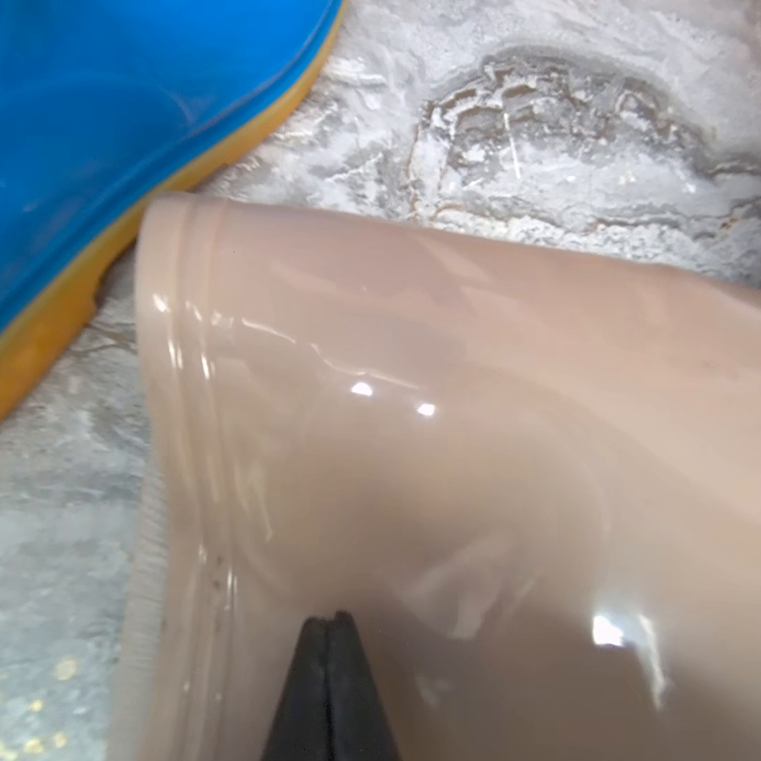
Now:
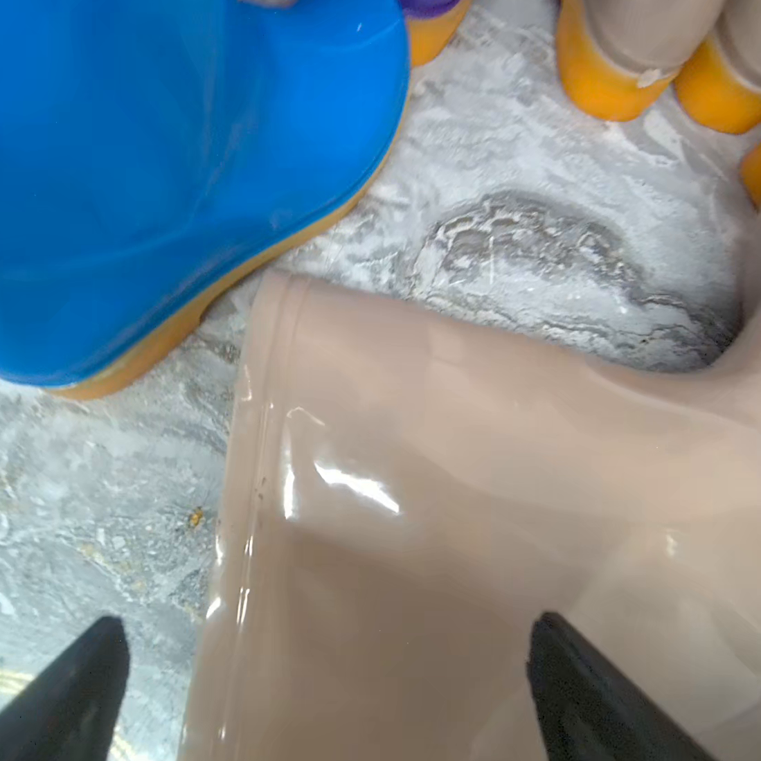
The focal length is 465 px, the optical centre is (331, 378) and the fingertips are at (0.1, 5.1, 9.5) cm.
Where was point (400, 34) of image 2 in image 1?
out of view
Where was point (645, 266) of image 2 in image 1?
[703, 126]
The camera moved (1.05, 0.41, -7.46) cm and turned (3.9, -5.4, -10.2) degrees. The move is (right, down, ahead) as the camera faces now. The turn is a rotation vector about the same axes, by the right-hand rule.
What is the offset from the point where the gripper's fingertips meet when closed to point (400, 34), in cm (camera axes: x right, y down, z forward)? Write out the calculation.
In image 1: out of view, so can't triangulate
Depth: about 21.5 cm
Right of the camera: about 3.2 cm
Down from the camera: about -14.9 cm
From the fingertips = (right, down, depth) - fingertips = (3.2, -14.9, 21.5) - (0.1, 5.1, 9.5) = (3.1, -20.0, 12.0) cm
Would closing now pinch that exact spot? no
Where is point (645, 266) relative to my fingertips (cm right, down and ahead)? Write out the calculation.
In image 1: (703, 126)
Lens distortion: small
With the camera's turn undone = (703, 126) rotated by (-3.9, 5.4, 10.2) degrees = (807, 222)
Disparity in x = 807 - 645 = 162 px
Pixels from centre = 807 - 331 = 476 px
Depth = (focal length * move right - pixels from centre * move ahead) / disparity = (465 * 1.05 - 476 * (-7.46)) / 162 = (488.25 - (-3550.96)) / 162 = 4039.21 / 162 = 24.9 cm
Right of the camera: about 16.9 cm
Down from the camera: about -5.6 cm
From the fingertips = (right, down, depth) - fingertips = (16.9, -5.6, 24.9) - (0.1, 5.1, 9.5) = (16.8, -10.7, 15.4) cm
Would closing now pinch that exact spot? no
